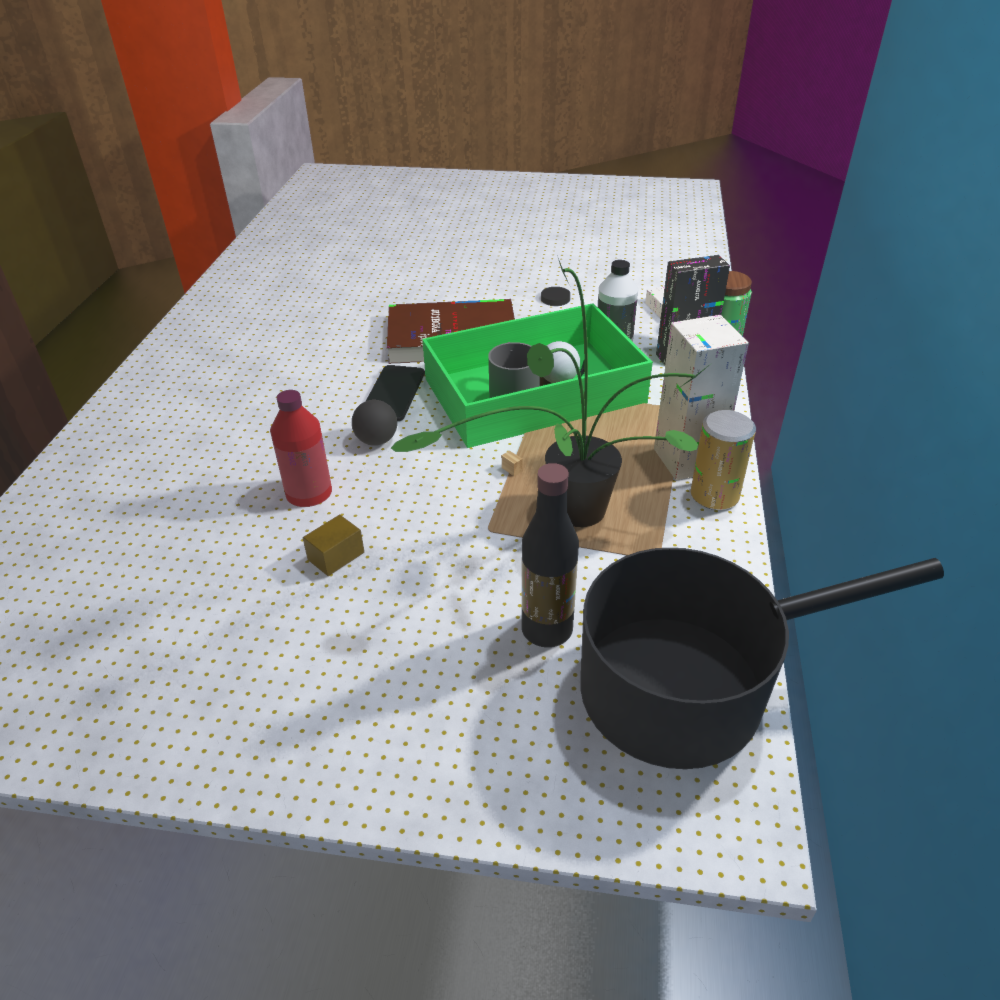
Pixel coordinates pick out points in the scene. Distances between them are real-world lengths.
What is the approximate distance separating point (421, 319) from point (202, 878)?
3.778 ft

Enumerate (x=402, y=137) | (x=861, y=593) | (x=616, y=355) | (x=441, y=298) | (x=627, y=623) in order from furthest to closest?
(x=402, y=137) → (x=441, y=298) → (x=616, y=355) → (x=627, y=623) → (x=861, y=593)

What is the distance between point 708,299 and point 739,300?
6.8cm

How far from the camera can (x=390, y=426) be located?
3.931 feet

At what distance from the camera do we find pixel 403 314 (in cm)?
146.5

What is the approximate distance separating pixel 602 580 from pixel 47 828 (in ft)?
4.738

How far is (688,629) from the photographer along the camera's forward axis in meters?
0.957

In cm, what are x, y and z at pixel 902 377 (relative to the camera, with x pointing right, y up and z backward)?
(71.0, 21.6, -147.1)

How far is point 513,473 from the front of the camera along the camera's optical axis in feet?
3.834

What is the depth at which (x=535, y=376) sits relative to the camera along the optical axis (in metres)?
1.237

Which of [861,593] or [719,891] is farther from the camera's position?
[861,593]

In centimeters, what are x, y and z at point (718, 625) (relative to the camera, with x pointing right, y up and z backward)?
(24.6, -14.1, -94.0)

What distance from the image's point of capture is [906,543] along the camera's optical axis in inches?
54.43

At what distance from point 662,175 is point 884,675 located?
3.569 meters

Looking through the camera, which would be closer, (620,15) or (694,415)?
(694,415)

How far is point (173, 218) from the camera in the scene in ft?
8.440

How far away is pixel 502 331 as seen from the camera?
1357mm
